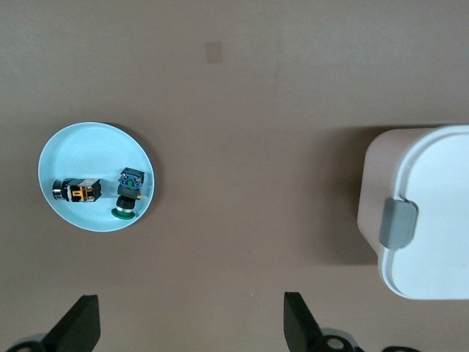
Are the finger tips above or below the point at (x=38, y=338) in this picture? above
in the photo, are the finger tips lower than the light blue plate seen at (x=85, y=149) yes
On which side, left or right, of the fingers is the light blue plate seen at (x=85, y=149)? left
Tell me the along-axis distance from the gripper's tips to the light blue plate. 13.7 inches
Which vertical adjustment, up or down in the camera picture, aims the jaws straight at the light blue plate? up
